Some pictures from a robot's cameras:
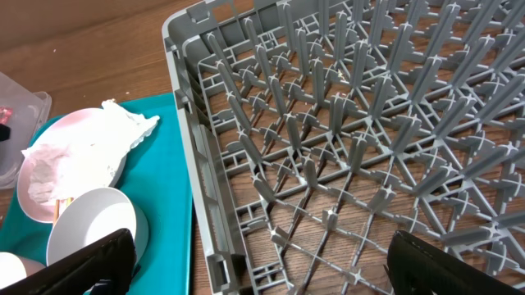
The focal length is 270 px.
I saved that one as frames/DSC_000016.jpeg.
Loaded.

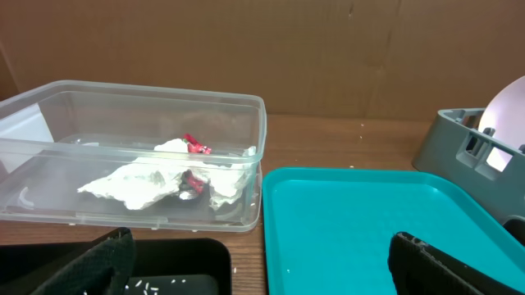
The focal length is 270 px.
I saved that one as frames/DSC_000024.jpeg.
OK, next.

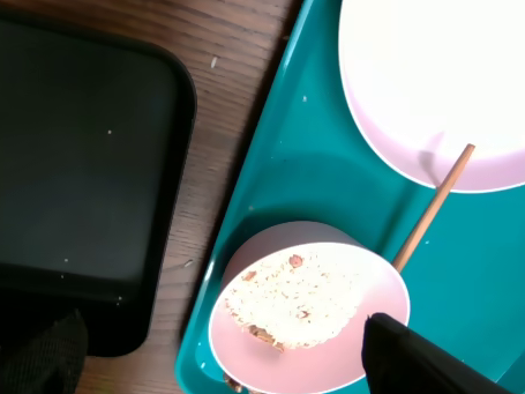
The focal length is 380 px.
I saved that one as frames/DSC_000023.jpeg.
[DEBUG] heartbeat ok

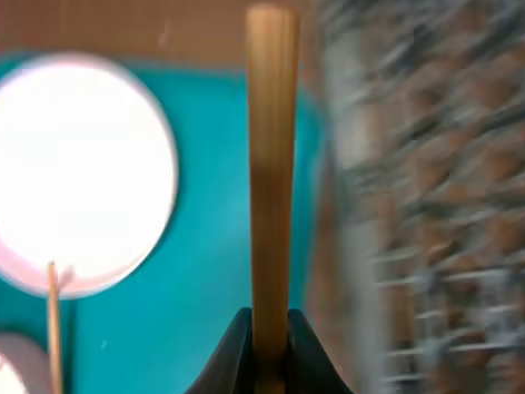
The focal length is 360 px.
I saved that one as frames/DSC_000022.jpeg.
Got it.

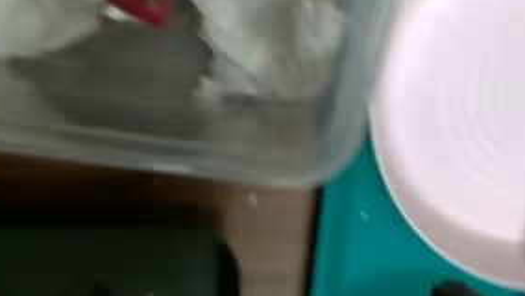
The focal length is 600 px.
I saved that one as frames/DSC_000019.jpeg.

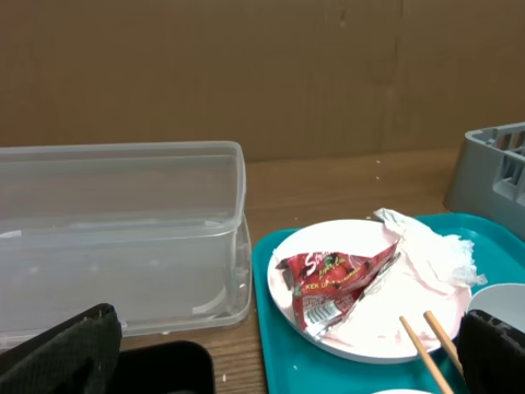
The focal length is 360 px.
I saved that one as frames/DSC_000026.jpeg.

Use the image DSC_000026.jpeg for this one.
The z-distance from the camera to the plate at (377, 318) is 30.4cm.
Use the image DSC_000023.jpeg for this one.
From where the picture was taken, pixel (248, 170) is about 21.1cm away.
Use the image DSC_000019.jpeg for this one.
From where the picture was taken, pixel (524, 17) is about 26.5cm away.
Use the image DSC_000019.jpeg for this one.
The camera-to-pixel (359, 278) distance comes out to 30.3cm.
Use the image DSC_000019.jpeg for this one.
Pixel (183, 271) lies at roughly 29.8cm from the camera.
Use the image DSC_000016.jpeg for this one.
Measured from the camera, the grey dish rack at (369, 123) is 33.1cm away.
